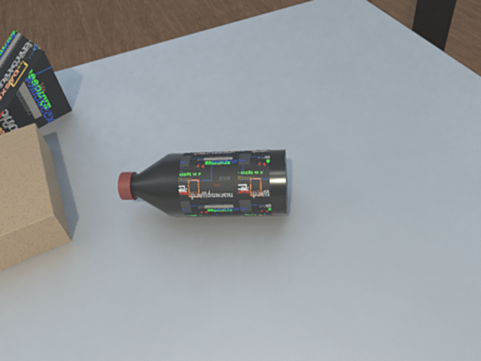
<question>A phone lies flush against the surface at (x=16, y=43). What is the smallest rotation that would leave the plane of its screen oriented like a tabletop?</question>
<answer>32 degrees</answer>
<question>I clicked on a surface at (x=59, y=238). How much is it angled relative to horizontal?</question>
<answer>90 degrees</answer>
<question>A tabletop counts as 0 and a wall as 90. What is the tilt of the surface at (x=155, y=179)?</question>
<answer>43 degrees</answer>
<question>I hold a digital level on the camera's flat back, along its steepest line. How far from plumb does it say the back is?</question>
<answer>45 degrees</answer>
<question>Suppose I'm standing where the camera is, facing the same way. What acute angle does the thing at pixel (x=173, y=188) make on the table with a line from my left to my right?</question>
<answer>4 degrees</answer>
